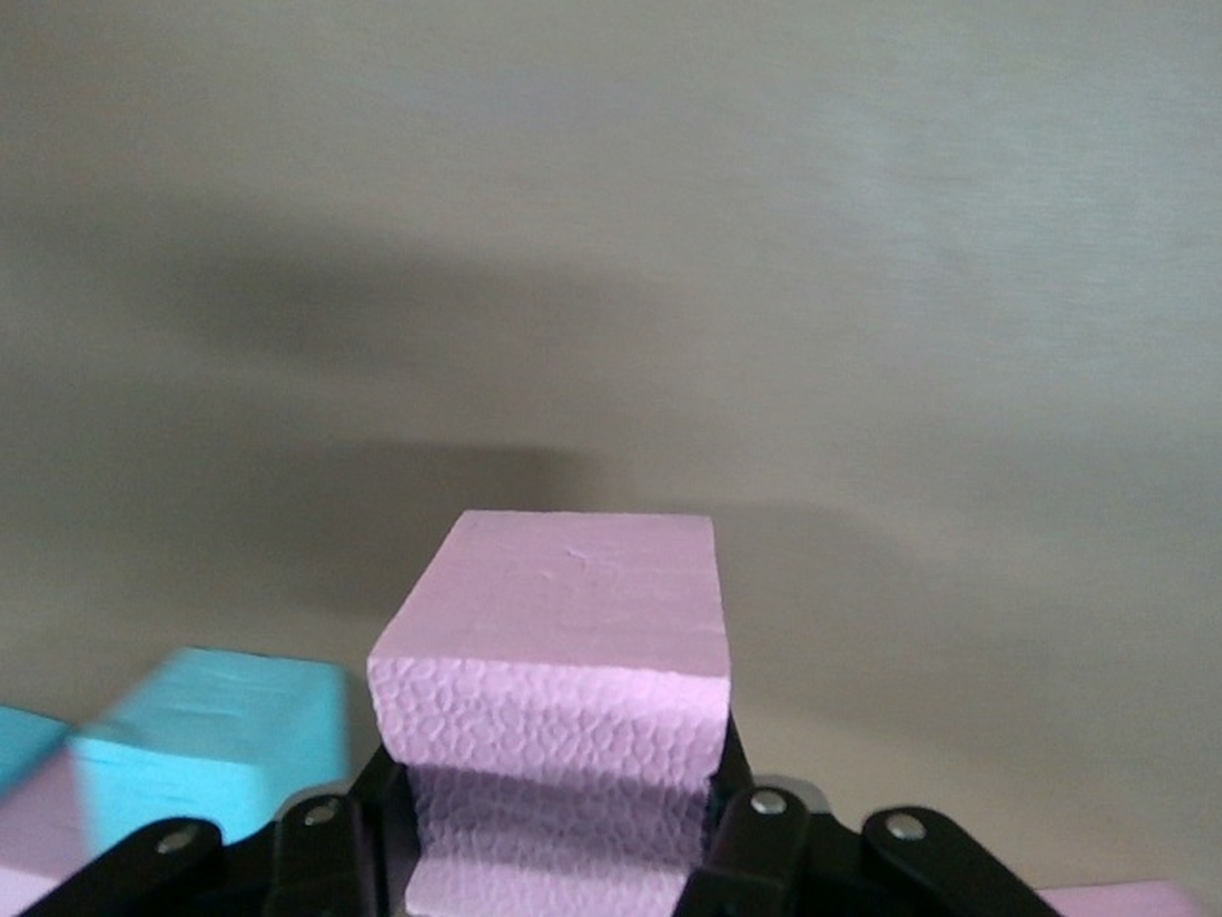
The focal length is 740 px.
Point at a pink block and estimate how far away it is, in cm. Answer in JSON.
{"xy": [548, 669], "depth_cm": 11.5}
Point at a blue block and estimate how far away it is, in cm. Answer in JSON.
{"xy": [222, 734], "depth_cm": 23.5}
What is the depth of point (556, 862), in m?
0.127
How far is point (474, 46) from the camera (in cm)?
21.8
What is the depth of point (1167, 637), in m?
0.252
